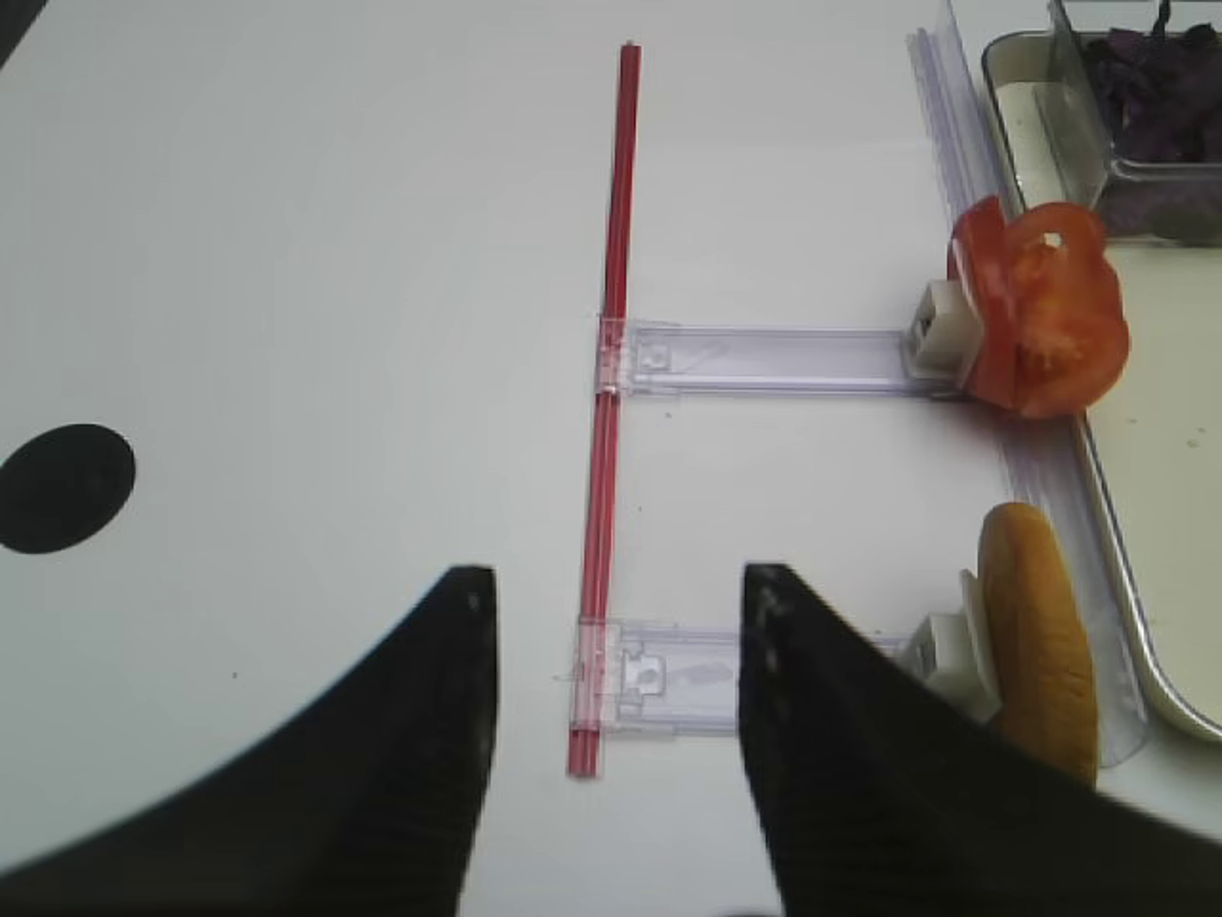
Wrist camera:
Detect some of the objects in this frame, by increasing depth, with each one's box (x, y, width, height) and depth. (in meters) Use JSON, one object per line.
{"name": "yellow bread roll", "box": [978, 502, 120, 283], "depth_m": 0.242}
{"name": "red strip", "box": [567, 44, 75, 734], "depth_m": 0.318}
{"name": "clear plastic strip", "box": [571, 619, 170, 117], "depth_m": 0.332}
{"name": "red tomato", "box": [951, 199, 179, 219], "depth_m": 0.370}
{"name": "clear plastic strip", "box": [1001, 418, 147, 348], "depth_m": 0.374}
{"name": "beige tray", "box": [983, 34, 239, 707], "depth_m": 0.377}
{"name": "black round disc", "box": [0, 424, 136, 130], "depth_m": 0.387}
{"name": "clear plastic strip", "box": [600, 321, 359, 76], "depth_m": 0.410}
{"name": "clear plastic container", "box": [1025, 0, 197, 246], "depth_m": 0.416}
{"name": "purple lettuce", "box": [1085, 0, 137, 162], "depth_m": 0.440}
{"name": "clear plastic strip", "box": [907, 0, 101, 224], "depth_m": 0.468}

